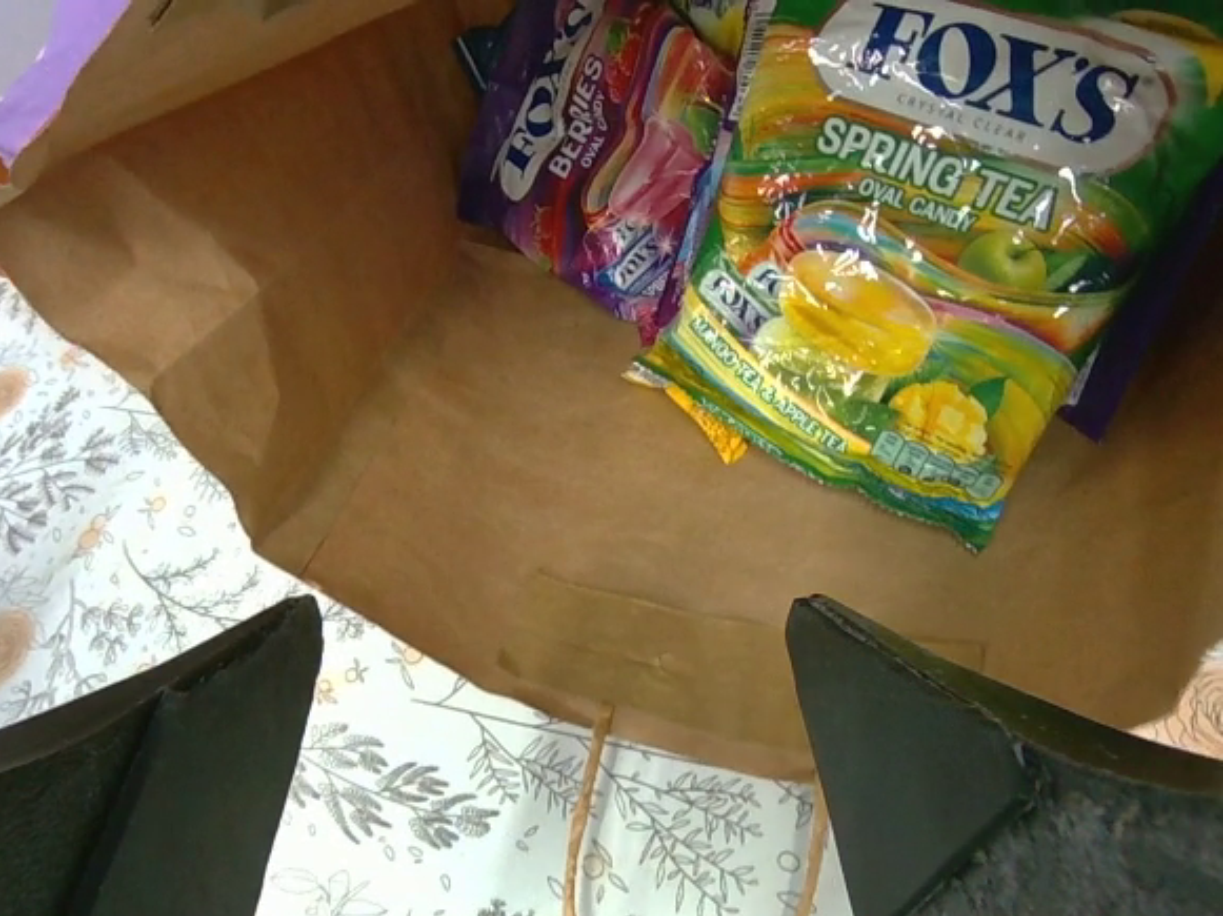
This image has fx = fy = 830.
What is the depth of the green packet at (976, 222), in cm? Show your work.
True span: about 12.7 cm
Endpoints: (740, 118), (1127, 289)
Span in pixels = sqrt((1127 - 740)^2 + (289 - 118)^2) = 423 px
Distance from the camera = focal length * true span / span in pixels = 830 * 12.7 / 423 = 24.9 cm
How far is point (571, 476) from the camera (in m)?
0.33
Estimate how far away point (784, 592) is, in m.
0.28
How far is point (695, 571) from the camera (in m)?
0.30
